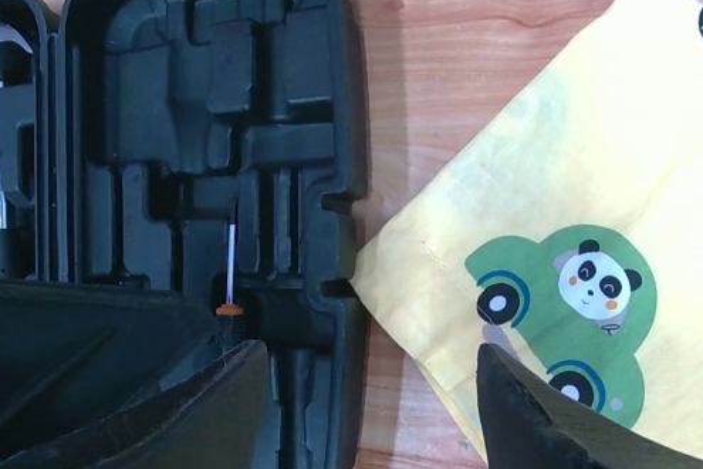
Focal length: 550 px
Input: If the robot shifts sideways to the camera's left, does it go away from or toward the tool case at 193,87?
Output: toward
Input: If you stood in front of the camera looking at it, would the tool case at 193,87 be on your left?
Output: no
